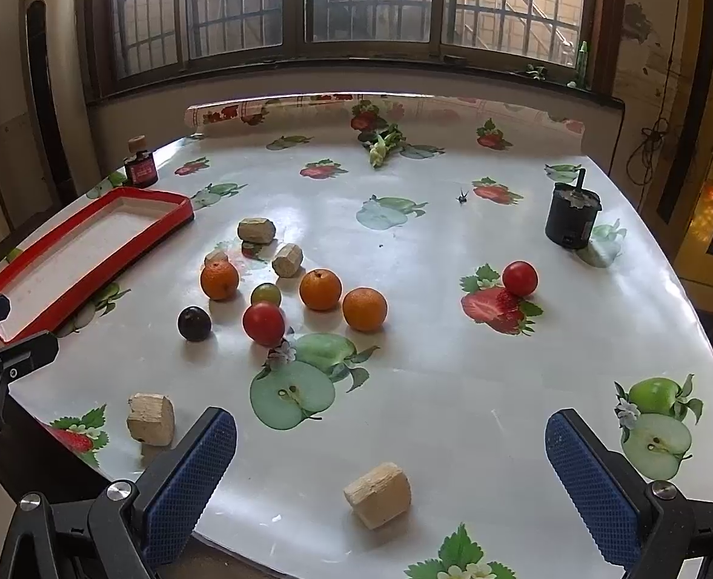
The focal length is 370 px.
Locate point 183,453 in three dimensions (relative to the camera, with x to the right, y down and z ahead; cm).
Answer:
(-4.5, 4.1, 8.1)

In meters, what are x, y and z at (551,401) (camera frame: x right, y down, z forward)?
(0.137, 0.079, 0.229)

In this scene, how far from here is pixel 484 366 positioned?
25.9 cm

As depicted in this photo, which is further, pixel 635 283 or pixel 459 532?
pixel 635 283

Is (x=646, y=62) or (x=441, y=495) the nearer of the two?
(x=441, y=495)

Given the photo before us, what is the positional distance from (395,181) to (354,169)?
8.0 centimetres

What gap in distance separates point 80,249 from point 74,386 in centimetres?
26.2

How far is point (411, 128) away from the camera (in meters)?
0.724

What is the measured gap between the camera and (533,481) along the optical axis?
0.603 feet

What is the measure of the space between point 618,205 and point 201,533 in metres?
0.562

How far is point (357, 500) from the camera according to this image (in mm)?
160

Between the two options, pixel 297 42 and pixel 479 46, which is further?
pixel 297 42

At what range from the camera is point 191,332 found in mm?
279

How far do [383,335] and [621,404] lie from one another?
0.195 meters

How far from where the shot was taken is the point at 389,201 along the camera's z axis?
1.551 ft

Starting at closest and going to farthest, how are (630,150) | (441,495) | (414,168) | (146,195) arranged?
(441,495) < (146,195) < (414,168) < (630,150)

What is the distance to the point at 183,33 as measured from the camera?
1.445 m

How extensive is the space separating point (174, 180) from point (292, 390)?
0.515 metres

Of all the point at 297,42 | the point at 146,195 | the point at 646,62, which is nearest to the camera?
the point at 146,195

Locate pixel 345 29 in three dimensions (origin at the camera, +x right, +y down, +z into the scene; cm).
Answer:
(-7.7, -118.3, 139.8)

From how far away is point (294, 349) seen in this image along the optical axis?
0.281m

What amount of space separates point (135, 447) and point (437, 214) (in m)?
0.401

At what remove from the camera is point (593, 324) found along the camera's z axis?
0.285 meters
